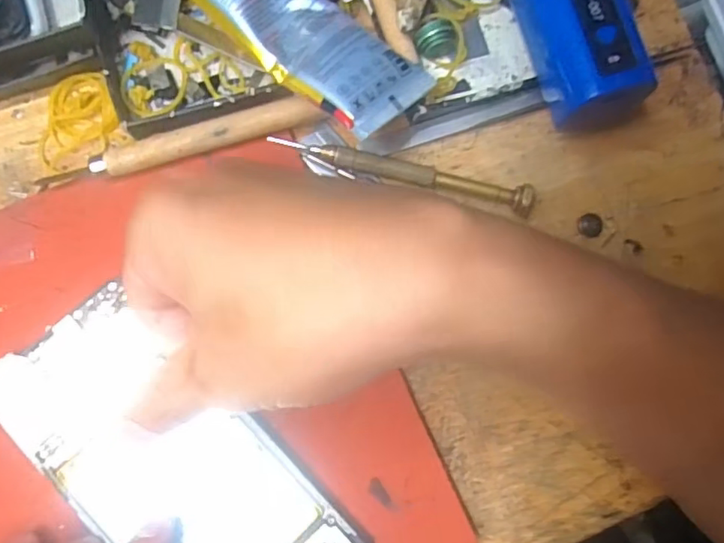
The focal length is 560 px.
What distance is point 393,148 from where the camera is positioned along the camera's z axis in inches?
9.83

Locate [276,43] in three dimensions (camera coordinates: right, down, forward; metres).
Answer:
(-0.034, -0.091, 0.226)

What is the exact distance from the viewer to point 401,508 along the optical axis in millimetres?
225

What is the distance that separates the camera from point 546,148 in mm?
253

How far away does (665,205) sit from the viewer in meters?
0.251

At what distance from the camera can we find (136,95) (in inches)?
9.42

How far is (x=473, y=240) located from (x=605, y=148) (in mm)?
146

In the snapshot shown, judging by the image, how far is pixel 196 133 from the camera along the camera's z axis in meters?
0.231

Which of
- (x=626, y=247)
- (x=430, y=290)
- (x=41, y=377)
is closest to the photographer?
(x=430, y=290)

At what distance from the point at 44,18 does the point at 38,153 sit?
5.4 centimetres

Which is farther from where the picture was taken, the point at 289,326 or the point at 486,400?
the point at 486,400

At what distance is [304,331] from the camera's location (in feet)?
0.469

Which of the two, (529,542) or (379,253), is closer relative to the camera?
(379,253)

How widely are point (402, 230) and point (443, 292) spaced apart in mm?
19

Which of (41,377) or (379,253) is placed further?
(41,377)

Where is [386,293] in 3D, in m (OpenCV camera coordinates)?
(0.006, 0.005, 0.139)

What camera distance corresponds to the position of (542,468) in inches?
9.25

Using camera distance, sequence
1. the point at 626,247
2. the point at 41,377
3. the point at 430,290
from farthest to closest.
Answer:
the point at 626,247 > the point at 41,377 > the point at 430,290

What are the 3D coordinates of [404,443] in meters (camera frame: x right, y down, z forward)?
(0.017, 0.069, 0.228)

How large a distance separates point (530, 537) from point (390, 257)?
15.6 cm

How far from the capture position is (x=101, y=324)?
0.747ft

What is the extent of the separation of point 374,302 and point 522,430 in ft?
0.427
